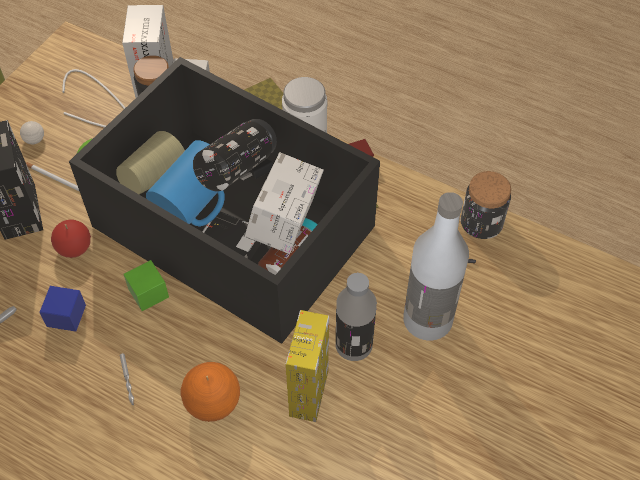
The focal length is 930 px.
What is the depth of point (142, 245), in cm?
144.0
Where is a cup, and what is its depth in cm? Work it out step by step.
Position in the image: (149, 162)
Edges: (137, 150), (161, 174)
Span in pixels = sqrt((161 - 137)**2 + (174 - 150)**2) = 34 px
Actual span ~ 5.3 cm
Depth = focal length * actual span / span in pixels = 930 * 5.3 / 34 = 145.0 cm
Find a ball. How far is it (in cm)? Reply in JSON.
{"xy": [31, 132], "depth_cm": 158.2}
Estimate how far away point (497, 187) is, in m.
1.44
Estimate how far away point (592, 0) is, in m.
2.78
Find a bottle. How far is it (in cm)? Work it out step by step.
Position in the image: (437, 273)
Edges: (412, 260), (464, 272)
Span in pixels = sqrt((464 - 412)**2 + (272 - 260)**2) = 53 px
Actual span ~ 7.1 cm
Depth = focal length * actual span / span in pixels = 930 * 7.1 / 53 = 124.6 cm
